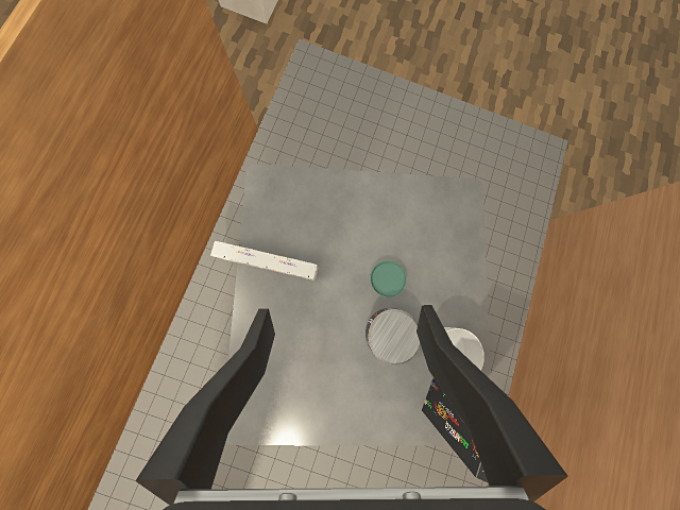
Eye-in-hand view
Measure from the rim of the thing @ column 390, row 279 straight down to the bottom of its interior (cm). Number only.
0.7
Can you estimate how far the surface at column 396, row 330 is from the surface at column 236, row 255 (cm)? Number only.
26.9
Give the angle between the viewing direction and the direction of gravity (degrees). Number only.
9
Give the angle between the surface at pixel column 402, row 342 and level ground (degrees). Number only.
0
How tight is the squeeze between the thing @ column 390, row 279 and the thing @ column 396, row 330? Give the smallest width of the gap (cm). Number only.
1.7
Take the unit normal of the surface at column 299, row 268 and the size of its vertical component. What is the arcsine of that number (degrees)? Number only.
89
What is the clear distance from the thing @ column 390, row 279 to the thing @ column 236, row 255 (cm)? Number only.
9.0
